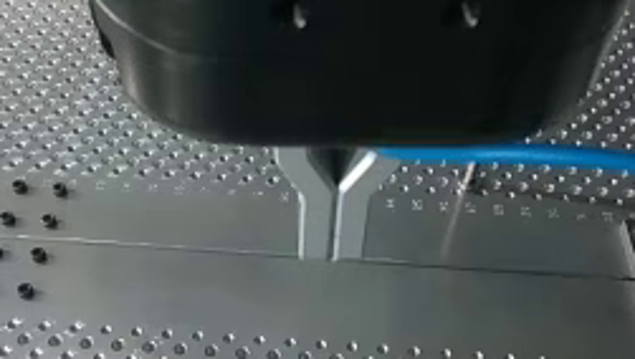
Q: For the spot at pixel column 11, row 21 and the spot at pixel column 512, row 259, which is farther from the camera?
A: I'd go with the spot at pixel column 11, row 21.
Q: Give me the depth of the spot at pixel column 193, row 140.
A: Looks like 60.9 cm.
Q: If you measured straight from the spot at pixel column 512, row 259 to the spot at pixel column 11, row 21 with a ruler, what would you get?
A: About 48.4 cm.
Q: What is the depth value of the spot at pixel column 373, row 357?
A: 48.9 cm, roughly.
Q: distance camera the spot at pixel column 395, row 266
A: It's roughly 53.9 cm from the lens.
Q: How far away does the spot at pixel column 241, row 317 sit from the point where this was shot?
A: Roughly 50.2 cm.
